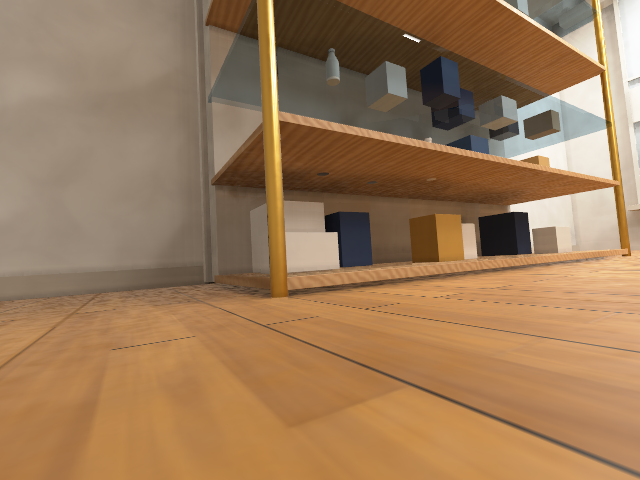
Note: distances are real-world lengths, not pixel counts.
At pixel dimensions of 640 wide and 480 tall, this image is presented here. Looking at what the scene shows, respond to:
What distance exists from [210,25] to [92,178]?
1.23 meters

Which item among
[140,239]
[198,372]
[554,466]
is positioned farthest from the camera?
[140,239]

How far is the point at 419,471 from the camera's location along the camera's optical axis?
169 millimetres

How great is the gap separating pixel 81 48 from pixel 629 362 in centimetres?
283.9

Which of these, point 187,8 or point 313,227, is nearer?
point 313,227

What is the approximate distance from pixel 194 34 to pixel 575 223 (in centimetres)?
616.8

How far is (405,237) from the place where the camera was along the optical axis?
277.0 centimetres

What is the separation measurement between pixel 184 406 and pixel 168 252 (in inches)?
84.07

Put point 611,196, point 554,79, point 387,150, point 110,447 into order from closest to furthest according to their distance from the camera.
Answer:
1. point 110,447
2. point 387,150
3. point 554,79
4. point 611,196

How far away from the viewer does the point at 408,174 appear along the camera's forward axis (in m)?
2.00

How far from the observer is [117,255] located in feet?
6.68

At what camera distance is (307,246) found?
4.861 feet

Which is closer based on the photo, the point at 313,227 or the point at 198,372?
the point at 198,372

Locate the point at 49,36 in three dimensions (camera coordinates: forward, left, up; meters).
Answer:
(1.955, 1.655, 1.245)

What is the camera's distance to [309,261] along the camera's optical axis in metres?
1.48

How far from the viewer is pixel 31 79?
1.89m

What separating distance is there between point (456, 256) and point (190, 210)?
72.67 inches

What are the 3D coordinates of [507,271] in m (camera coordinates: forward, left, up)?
(1.707, -1.001, -0.168)

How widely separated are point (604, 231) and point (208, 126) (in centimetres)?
604.4

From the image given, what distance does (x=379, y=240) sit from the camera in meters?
2.62

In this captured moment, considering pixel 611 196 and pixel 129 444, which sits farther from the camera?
pixel 611 196

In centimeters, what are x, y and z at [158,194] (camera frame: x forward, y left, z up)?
(218.8, 110.6, 31.2)

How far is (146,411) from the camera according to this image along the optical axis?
0.26m
